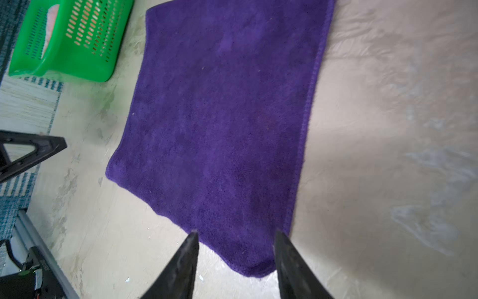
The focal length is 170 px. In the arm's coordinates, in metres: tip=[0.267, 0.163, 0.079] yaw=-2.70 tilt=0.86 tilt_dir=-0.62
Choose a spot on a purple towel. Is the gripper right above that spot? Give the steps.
Purple towel: pixel (208, 157)
Going straight down, the gripper lands at: (268, 226)
Error right in the image ≈ -0.061 m
Error up in the image ≈ 0.062 m
Image right, in the arm's axes = (cos(yaw), sin(yaw)) = (cos(-2.70), sin(-2.70)) = (-0.904, -0.427)
Image up, in the arm's axes = (-sin(yaw), cos(yaw)) = (0.427, -0.904)
Move = error right × image right + error up × image up = -0.061 × (-0.904, -0.427) + 0.062 × (0.427, -0.904) = (0.082, -0.030) m
New position = tip + move = (0.267, 0.163) + (0.082, -0.030) = (0.349, 0.133) m
Distance to move = √(0.082² + (-0.030)²) = 0.087 m
Lined up (within 0.02 m)? 0.087 ≥ 0.02, so no
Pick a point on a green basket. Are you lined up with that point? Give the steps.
Green basket: pixel (90, 23)
Going straight down, the gripper lands at: (268, 226)
Error right in the image ≈ -0.281 m
Error up in the image ≈ 0.298 m
Image right, in the arm's axes = (cos(yaw), sin(yaw)) = (cos(-2.70), sin(-2.70)) = (-0.904, -0.427)
Image up, in the arm's axes = (-sin(yaw), cos(yaw)) = (0.427, -0.904)
Move = error right × image right + error up × image up = -0.281 × (-0.904, -0.427) + 0.298 × (0.427, -0.904) = (0.381, -0.149) m
New position = tip + move = (0.267, 0.163) + (0.381, -0.149) = (0.648, 0.014) m
Distance to move = √(0.381² + (-0.149)²) = 0.409 m
Lined up (within 0.02 m)? 0.409 ≥ 0.02, so no
